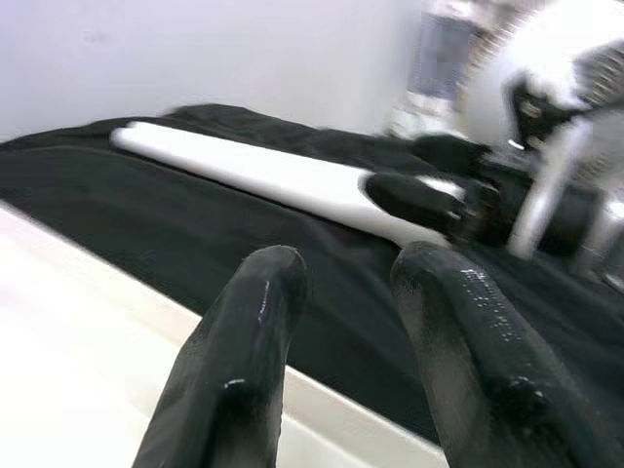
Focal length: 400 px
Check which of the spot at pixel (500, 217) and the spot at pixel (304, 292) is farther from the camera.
spot at pixel (500, 217)
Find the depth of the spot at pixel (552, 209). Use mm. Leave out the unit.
238
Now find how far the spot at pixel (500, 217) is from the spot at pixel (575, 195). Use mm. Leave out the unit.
43
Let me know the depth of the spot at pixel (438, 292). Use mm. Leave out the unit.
74
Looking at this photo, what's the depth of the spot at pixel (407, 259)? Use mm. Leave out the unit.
92
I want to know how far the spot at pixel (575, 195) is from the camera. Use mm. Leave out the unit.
237
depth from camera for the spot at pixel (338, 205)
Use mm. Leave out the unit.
355
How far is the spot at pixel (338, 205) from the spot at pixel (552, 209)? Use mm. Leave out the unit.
169
